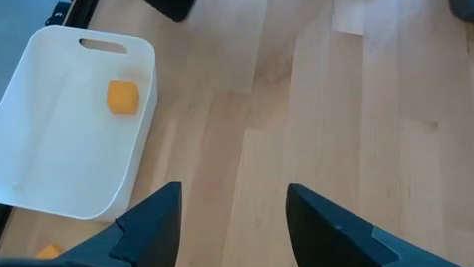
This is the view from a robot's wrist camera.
Prompt: Does the block near column 121, row 89 surpass 0.7 inches in width? Format: JSON
Response: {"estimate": true}

